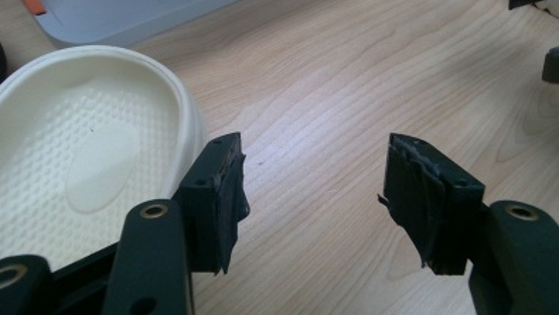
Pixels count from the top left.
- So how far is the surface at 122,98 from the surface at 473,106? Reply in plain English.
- ~0.245 meters
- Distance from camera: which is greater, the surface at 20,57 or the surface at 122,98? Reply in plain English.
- The surface at 20,57 is more distant.
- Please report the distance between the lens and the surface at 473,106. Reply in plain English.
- It's roughly 0.238 meters from the lens.
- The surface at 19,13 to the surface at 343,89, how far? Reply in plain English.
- 0.209 meters
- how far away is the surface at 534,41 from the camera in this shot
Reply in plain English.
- Looks like 0.292 meters.
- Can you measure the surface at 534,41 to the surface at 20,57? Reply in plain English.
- approx 0.418 meters
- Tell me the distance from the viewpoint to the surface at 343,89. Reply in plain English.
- It's about 0.216 meters away.
